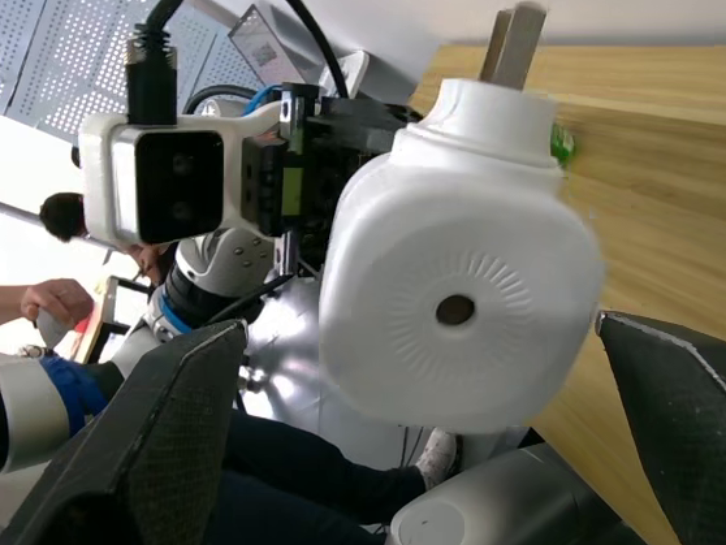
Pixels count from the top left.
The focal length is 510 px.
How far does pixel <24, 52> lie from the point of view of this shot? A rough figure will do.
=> 110 cm
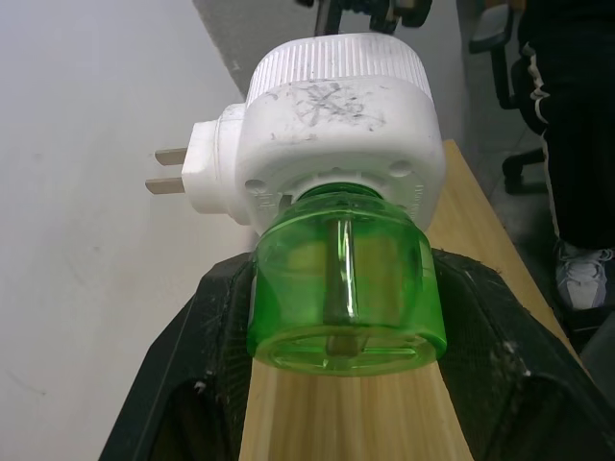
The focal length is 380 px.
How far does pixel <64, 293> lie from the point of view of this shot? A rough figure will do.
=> 25 cm
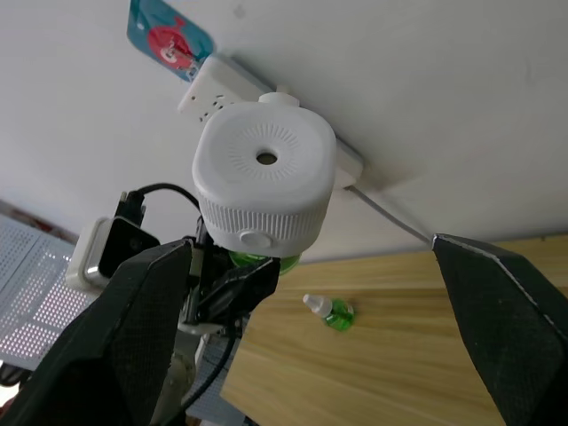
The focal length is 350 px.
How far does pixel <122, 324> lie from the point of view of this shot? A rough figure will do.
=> 6 cm
